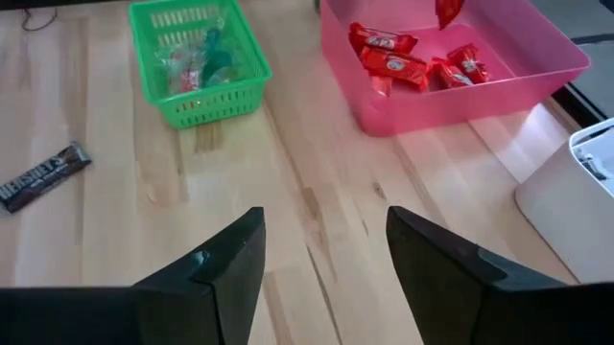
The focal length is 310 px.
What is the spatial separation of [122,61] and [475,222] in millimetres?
418

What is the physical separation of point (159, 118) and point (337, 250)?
8.82 inches

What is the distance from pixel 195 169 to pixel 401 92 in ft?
0.81

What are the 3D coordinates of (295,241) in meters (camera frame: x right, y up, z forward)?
(-0.009, -0.060, 0.267)

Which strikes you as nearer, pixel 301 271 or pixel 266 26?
pixel 301 271

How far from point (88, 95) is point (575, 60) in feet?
1.73

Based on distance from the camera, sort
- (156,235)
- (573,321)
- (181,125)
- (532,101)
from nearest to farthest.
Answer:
(573,321) < (156,235) < (181,125) < (532,101)

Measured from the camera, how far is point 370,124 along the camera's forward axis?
0.32 metres

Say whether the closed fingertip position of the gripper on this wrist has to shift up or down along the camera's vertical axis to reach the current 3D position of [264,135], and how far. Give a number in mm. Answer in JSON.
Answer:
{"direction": "up", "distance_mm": 54}

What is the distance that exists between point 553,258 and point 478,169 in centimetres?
10.2

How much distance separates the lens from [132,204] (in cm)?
27.1

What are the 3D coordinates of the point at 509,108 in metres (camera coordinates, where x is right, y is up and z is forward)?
(0.233, 0.070, 0.353)

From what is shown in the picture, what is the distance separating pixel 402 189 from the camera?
0.995 ft

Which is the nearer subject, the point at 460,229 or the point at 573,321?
the point at 573,321

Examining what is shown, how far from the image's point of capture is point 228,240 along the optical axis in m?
0.08

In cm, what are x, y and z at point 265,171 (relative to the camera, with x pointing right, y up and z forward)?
(-3.8, -0.1, 30.1)

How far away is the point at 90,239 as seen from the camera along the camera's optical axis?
0.25 meters

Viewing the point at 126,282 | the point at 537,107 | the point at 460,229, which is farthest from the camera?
the point at 537,107

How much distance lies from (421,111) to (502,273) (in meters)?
0.27

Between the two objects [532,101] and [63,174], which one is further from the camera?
[532,101]

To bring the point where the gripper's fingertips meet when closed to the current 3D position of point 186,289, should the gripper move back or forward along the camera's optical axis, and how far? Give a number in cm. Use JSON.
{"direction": "back", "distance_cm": 5.4}

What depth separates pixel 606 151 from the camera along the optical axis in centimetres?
31.2

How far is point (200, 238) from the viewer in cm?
26.1

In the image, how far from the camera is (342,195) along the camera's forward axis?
29.4cm

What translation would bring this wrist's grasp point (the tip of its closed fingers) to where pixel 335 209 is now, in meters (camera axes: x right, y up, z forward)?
(0.017, -0.017, 0.176)

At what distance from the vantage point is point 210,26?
1.215 ft

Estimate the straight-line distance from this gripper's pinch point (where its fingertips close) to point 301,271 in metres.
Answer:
0.16
